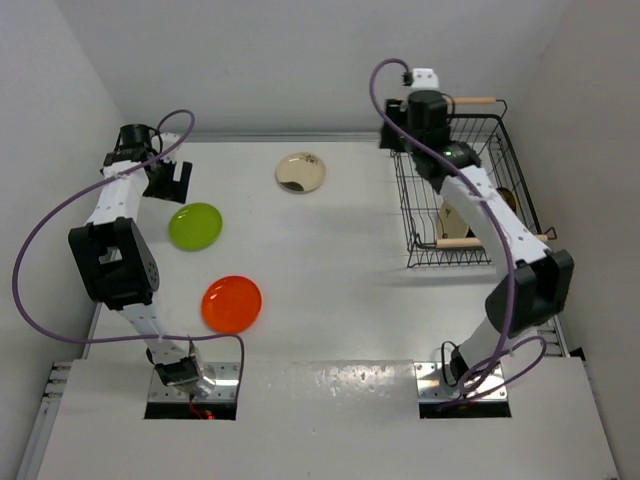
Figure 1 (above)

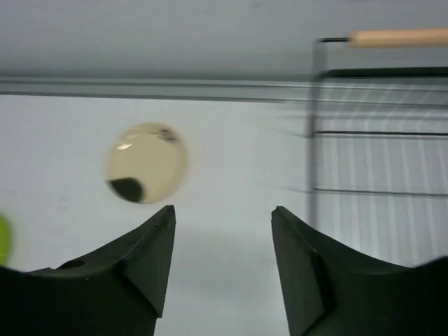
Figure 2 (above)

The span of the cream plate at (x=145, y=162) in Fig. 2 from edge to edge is 14.7 centimeters.
